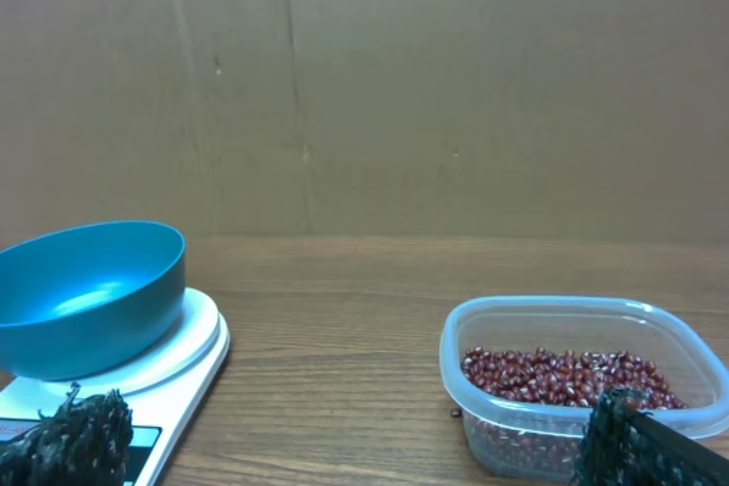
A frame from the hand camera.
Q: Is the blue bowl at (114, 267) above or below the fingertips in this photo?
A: above
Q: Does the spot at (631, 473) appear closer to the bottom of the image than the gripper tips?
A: yes
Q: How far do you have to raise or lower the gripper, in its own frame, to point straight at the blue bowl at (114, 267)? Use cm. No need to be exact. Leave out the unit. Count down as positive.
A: 13
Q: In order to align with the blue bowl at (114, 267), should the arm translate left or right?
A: left
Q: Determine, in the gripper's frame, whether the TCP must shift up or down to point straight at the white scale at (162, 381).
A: down
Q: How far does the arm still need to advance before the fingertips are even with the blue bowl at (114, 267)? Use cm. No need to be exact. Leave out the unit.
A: 32
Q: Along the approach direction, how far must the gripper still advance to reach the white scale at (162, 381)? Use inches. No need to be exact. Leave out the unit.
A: 8
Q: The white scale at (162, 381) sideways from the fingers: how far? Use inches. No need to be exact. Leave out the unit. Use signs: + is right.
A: -6
